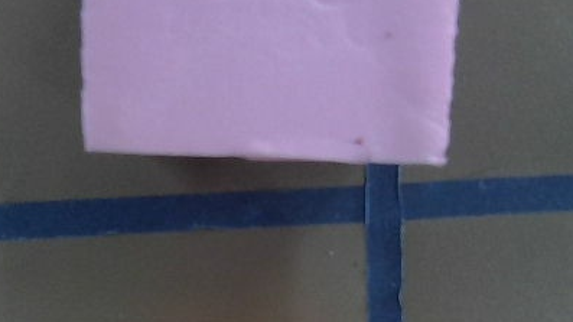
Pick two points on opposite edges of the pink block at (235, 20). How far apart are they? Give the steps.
Physical span ≈ 6.2 cm
Opposite edges: (82, 20), (456, 20)
Span in pixels = 456 - 82 = 374 px
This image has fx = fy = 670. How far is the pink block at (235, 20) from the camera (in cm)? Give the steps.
Distance from the camera = focal length · physical span / span in pixels = 670 · 6.2 / 374 = 11.1 cm
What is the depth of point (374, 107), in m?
0.11
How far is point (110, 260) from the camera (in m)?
0.18
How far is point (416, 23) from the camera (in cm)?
11.1
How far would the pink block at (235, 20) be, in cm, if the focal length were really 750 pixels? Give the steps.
Distance from the camera = focal length · physical span / span in pixels = 750 · 6.2 / 374 = 12.4 cm
